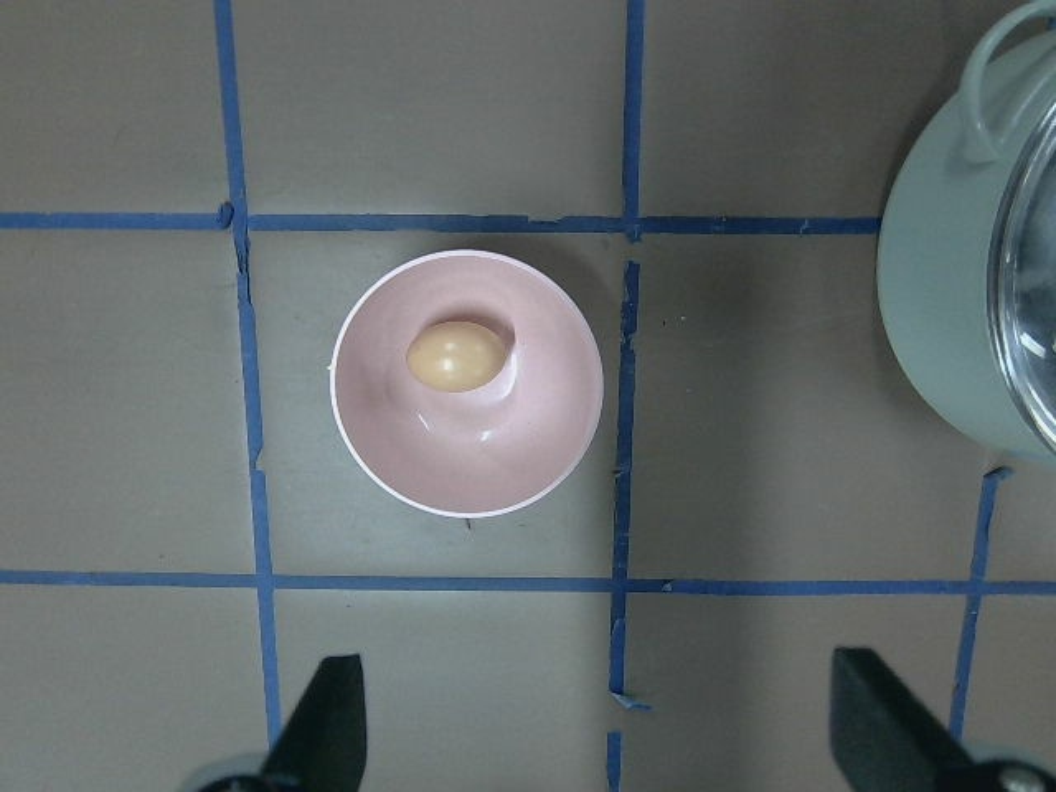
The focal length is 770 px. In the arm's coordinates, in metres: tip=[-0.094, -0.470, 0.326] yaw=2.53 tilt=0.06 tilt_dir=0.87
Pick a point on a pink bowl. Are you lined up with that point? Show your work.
Pink bowl: at (482, 452)
Spot straight below the gripper: (559, 410)
Gap right in the picture: about -0.047 m
Gap up in the picture: about -0.028 m
Picture right, in the arm's axes = (cos(yaw), sin(yaw)) = (cos(2.53), sin(2.53)) = (-0.819, 0.574)
Picture up, in the arm's axes = (-sin(yaw), cos(yaw)) = (-0.574, -0.819)
Move = gap right * picture right + gap up * picture up = -0.047 * (-0.819, 0.574) + (-0.028) * (-0.574, -0.819) = (0.055, -0.004) m
New position = tip + move = (-0.094, -0.470) + (0.055, -0.004) = (-0.039, -0.474) m
Length of the move = sqrt(0.055^2 + (-0.004)^2) = 0.055 m
Lined up (within 0.02 m)? 0.055 >= 0.02, so no
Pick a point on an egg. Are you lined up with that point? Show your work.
Egg: at (456, 355)
Spot straight below the gripper: (559, 410)
Gap right in the picture: about -0.059 m
Gap up in the picture: about 0.036 m
Picture right, in the arm's axes = (cos(yaw), sin(yaw)) = (cos(2.53), sin(2.53)) = (-0.819, 0.574)
Picture up, in the arm's axes = (-sin(yaw), cos(yaw)) = (-0.574, -0.819)
Move = gap right * picture right + gap up * picture up = -0.059 * (-0.819, 0.574) + 0.036 * (-0.574, -0.819) = (0.028, -0.063) m
New position = tip + move = (-0.094, -0.470) + (0.028, -0.063) = (-0.066, -0.533) m
Length of the move = sqrt(0.028^2 + (-0.063)^2) = 0.069 m
Lined up (within 0.02 m)? 0.069 >= 0.02, so no
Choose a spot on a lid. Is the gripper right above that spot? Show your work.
Lid: at (1025, 243)
Spot straight below the gripper: (559, 410)
Gap right in the picture: about 0.211 m
Gap up in the picture: about 0.091 m
Picture right, in the arm's axes = (cos(yaw), sin(yaw)) = (cos(2.53), sin(2.53)) = (-0.819, 0.574)
Picture up, in the arm's axes = (-sin(yaw), cos(yaw)) = (-0.574, -0.819)
Move = gap right * picture right + gap up * picture up = 0.211 * (-0.819, 0.574) + 0.091 * (-0.574, -0.819) = (-0.225, 0.047) m
New position = tip + move = (-0.094, -0.470) + (-0.225, 0.047) = (-0.319, -0.423) m
Length of the move = sqrt((-0.225)^2 + 0.047^2) = 0.230 m
Lined up (within 0.02 m)? 0.230 >= 0.02, so no
